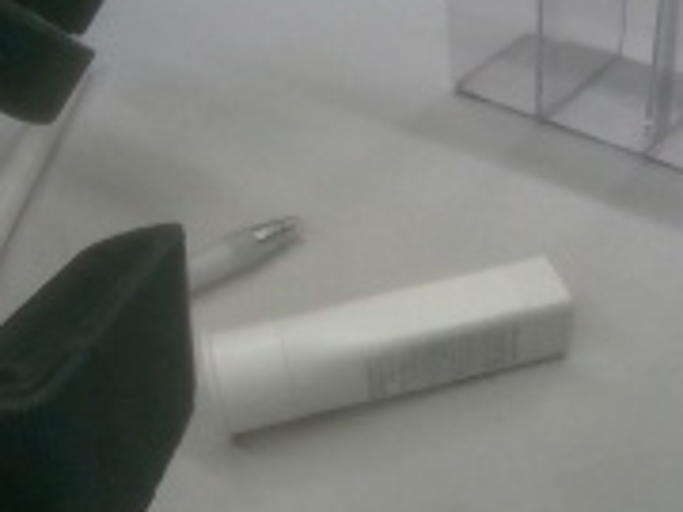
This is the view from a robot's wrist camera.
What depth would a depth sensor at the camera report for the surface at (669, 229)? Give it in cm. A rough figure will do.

24 cm

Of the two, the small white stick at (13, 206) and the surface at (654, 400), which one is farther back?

the small white stick at (13, 206)

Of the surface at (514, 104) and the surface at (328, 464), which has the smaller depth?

the surface at (328, 464)

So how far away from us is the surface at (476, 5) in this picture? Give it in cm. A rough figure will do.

28 cm

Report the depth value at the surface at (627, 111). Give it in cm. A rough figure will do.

26 cm

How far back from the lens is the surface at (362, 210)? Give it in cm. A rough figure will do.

27 cm

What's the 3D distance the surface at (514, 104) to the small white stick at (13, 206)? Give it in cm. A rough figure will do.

18 cm

